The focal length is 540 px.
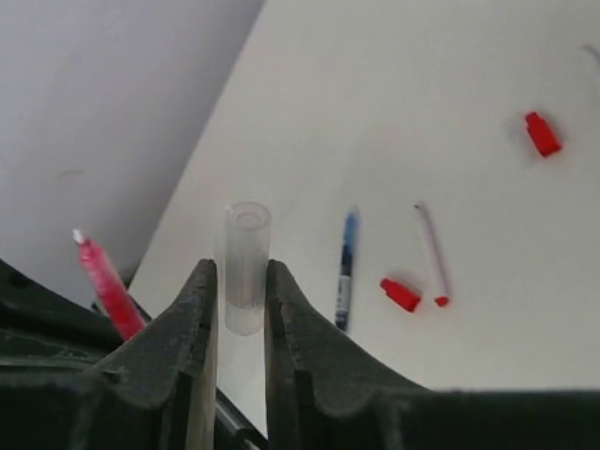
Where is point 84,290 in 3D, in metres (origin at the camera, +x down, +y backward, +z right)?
(0.095, -0.758, -0.311)

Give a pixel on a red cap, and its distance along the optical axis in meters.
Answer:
[402,295], 0.422 meters

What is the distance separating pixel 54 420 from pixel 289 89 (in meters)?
0.609

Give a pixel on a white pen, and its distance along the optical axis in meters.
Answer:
(432, 256), 0.419 meters

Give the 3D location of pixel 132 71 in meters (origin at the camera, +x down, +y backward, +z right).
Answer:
(-0.206, -0.704, -0.225)

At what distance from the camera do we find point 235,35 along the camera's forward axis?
779 millimetres

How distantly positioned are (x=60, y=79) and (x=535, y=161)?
1.803 feet

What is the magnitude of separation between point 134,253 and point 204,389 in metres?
0.753

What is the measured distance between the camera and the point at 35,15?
612 millimetres

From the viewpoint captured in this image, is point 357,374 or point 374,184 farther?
point 374,184

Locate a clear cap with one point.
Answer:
[247, 249]

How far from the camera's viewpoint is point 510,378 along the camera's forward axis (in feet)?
1.183

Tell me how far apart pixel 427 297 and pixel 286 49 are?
0.369 meters

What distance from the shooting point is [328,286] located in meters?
0.485

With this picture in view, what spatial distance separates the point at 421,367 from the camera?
0.402 m

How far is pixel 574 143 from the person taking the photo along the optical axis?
38.1 cm

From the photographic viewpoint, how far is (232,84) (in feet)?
2.313

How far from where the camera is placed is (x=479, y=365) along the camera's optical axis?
14.79 inches

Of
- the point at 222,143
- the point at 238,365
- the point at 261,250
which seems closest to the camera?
the point at 261,250
